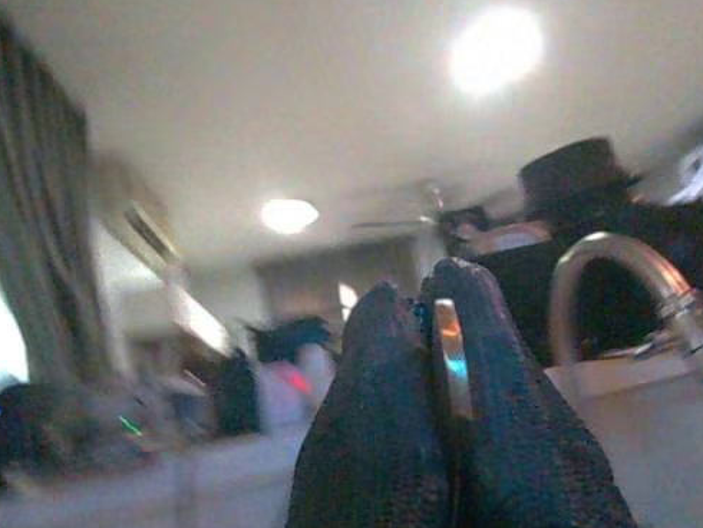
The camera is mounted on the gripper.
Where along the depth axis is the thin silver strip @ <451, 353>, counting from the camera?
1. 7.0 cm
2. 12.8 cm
1

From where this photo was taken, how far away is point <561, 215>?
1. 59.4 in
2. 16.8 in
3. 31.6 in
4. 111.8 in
3

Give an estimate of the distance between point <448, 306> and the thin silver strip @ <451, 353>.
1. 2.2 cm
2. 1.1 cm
2

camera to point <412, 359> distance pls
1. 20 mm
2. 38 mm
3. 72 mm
3

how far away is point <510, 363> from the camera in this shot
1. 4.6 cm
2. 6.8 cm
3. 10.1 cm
2

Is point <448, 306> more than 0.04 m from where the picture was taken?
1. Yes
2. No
1

